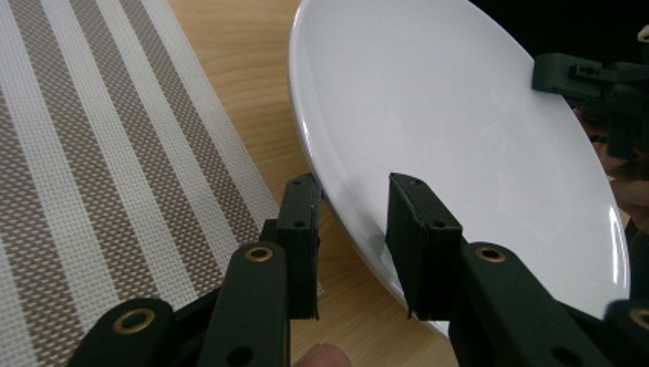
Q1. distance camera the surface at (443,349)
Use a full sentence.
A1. Seen from the camera, the surface at (443,349) lies at a depth of 162 mm.

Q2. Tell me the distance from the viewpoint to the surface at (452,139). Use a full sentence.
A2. Looking through the camera, the surface at (452,139) is about 188 mm away.

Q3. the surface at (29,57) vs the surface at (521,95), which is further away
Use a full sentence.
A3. Comparing the surface at (29,57) with the surface at (521,95), the object at greater depth is the surface at (521,95).

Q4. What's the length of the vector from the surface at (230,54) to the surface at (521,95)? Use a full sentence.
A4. The estimated distance from the surface at (521,95) to the surface at (230,54) is 189 mm.

